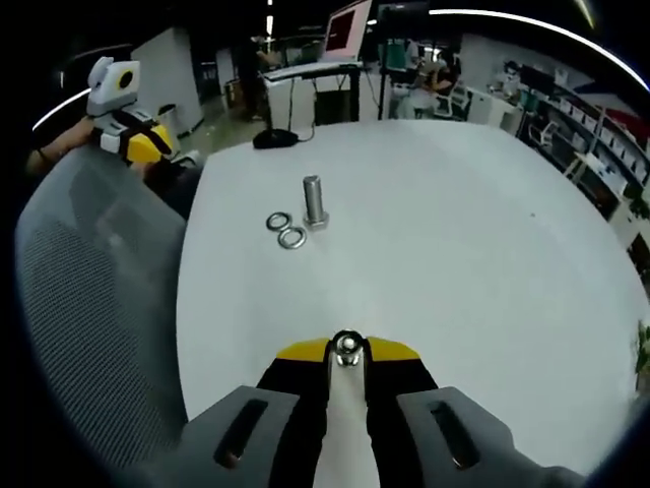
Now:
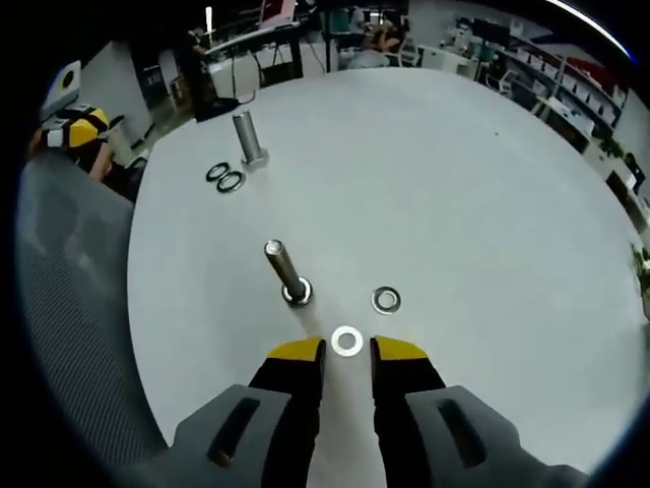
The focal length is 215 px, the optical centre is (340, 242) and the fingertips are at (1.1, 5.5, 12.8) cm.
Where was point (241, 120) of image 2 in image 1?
[311, 187]
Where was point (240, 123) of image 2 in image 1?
[309, 189]
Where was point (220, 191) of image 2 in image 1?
[281, 245]
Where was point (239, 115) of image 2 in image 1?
[309, 182]
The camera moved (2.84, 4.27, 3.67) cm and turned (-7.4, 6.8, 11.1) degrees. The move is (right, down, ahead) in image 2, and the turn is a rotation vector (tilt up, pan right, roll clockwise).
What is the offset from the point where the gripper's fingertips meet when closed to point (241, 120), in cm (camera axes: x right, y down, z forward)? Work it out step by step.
In image 1: (311, 187)
Lens distortion: too large to triangulate
Estimated depth ≈ 17.2 cm
Right of the camera ≈ -9.8 cm
Down from the camera ≈ -12.1 cm
Offset = (right, down, depth) − fingertips = (-9.8, -12.1, 17.2) − (1.1, 5.5, 12.8) = (-10.9, -17.6, 4.4) cm
Would closing now pinch that exact spot? no
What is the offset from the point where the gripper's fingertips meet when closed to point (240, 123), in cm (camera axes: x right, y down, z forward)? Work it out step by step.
In image 1: (309, 189)
Lens distortion: too large to triangulate
Estimated depth ≈ 17.4 cm
Right of the camera ≈ -10.0 cm
Down from the camera ≈ -11.9 cm
Offset = (right, down, depth) − fingertips = (-10.0, -11.9, 17.4) − (1.1, 5.5, 12.8) = (-11.1, -17.4, 4.6) cm
Would closing now pinch that exact spot? no
